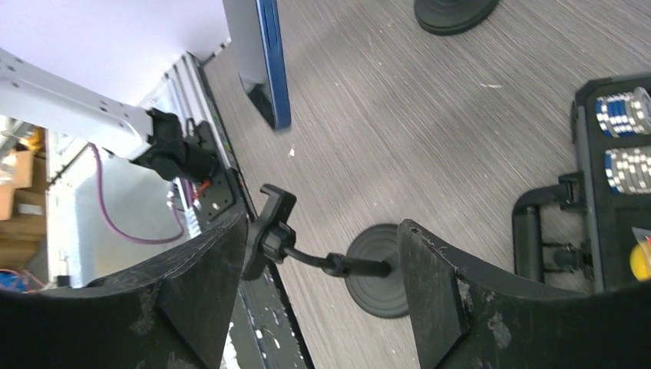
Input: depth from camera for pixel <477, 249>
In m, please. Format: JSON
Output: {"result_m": 0.367}
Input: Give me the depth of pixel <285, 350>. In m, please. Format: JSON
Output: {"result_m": 0.450}
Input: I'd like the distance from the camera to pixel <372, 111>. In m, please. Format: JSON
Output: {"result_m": 0.476}
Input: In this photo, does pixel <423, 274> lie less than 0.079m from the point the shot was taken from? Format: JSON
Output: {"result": false}
